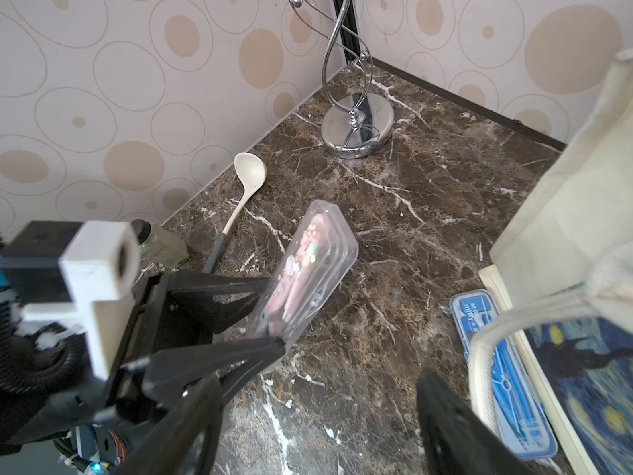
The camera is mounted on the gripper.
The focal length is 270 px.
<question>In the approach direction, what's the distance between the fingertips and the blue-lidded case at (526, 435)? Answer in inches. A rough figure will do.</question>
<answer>Something like 4 in.</answer>
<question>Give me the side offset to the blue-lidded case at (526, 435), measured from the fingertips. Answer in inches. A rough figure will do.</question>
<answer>It comes to 8 in right.</answer>
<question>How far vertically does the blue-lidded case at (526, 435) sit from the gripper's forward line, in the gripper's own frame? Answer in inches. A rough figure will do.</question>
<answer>Nudge it 8 in down.</answer>
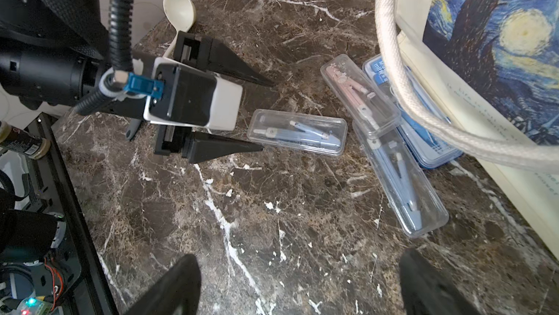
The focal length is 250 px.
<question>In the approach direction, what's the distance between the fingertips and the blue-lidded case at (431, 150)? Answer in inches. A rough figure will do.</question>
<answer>Something like 7 in.</answer>
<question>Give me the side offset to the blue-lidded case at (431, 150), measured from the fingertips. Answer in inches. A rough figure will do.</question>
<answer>It comes to 6 in right.</answer>
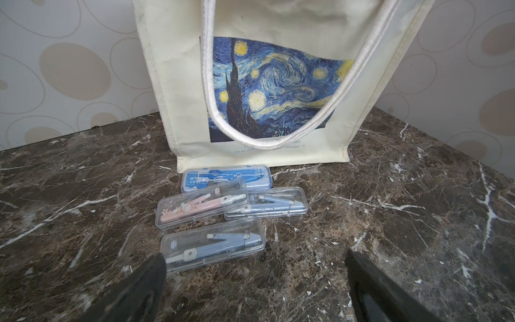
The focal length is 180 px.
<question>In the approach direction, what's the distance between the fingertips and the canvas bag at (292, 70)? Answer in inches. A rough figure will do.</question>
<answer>Something like 9 in.</answer>
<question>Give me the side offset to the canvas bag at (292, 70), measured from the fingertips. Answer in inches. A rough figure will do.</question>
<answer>It comes to 2 in right.</answer>
